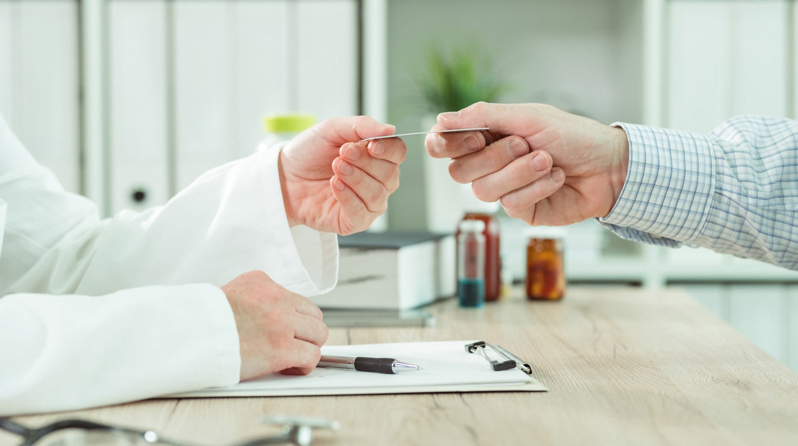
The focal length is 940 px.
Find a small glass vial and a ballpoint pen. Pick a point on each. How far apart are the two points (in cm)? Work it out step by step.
Small glass vial: at (471, 263), depth ≈ 97.8 cm
Ballpoint pen: at (366, 364), depth ≈ 68.0 cm
Difference across the image ≈ 11.5 cm
Depth difference = 97.8 - 68.0 = 29.8 cm
Straight-line distance = √(difference across the image² + depth difference²) = √(11.5² + 29.8²) = 31.9 cm
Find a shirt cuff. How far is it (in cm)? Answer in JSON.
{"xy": [664, 186], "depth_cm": 78.2}
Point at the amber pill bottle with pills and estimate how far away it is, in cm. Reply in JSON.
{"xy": [545, 263], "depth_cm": 102.7}
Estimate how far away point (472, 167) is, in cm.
80.1
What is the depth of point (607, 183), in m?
0.800
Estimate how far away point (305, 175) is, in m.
0.833
